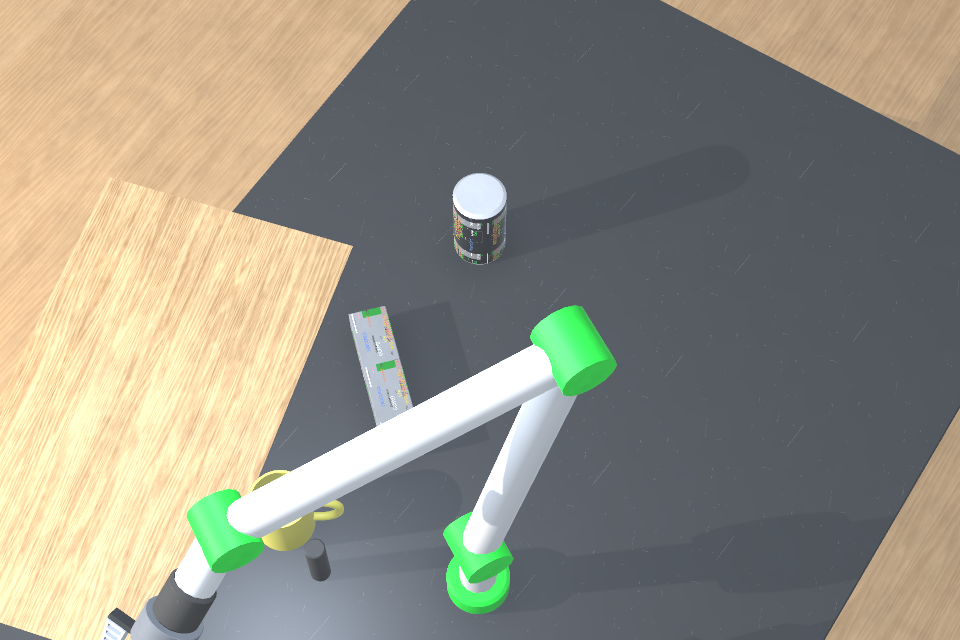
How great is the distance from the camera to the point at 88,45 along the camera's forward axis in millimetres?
3081

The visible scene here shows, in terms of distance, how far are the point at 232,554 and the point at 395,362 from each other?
497 mm

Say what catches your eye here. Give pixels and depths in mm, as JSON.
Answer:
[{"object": "can", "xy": [479, 218], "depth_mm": 2058}, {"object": "box", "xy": [380, 364], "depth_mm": 2061}]

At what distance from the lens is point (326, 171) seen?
2228mm

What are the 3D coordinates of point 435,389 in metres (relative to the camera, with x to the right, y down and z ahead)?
(-0.055, 0.085, 2.086)

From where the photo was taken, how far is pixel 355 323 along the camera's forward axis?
208.7 centimetres

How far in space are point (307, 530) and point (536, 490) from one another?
0.276 meters

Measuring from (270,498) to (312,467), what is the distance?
2.03 inches

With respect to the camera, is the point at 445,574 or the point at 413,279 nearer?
the point at 445,574

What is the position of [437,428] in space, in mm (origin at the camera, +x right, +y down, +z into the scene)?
(-39, 99, 1544)

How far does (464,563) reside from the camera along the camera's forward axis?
1.831 metres

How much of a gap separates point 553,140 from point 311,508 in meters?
0.813

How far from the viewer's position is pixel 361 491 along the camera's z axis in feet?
6.644

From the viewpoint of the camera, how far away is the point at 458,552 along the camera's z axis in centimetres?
183.7

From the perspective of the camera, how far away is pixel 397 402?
203.8cm

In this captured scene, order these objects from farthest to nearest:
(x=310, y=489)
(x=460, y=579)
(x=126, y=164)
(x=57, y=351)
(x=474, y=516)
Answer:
1. (x=126, y=164)
2. (x=57, y=351)
3. (x=460, y=579)
4. (x=474, y=516)
5. (x=310, y=489)

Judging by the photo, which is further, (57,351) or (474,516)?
(57,351)

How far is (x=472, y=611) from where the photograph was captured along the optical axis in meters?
1.946
